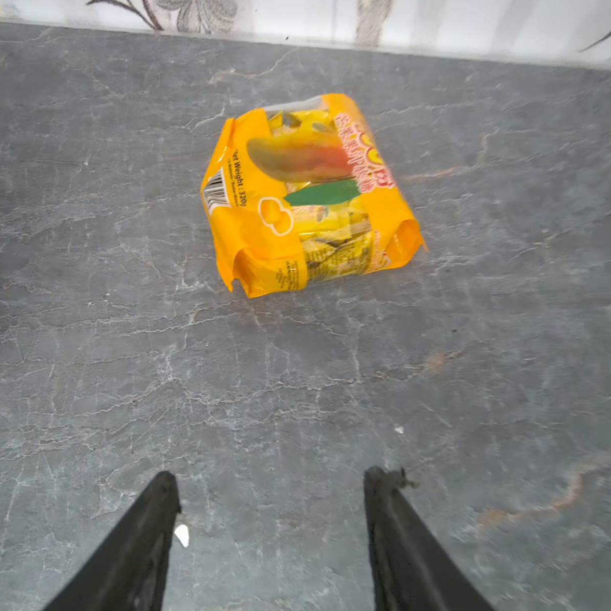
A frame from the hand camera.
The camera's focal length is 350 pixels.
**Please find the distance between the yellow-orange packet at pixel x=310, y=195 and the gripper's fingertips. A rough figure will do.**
Something like 21 centimeters.

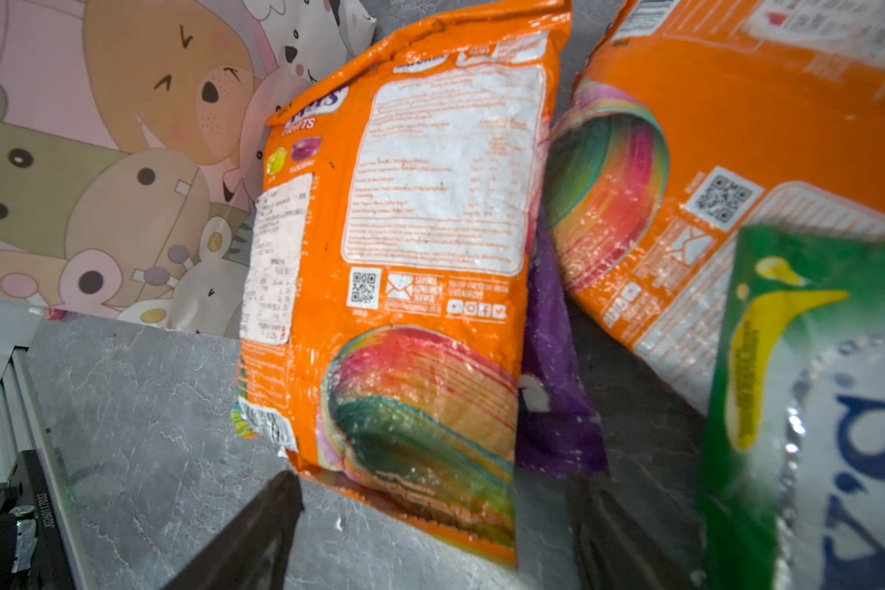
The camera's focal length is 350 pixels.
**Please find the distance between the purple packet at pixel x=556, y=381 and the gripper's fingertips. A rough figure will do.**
Something like 5 centimeters.

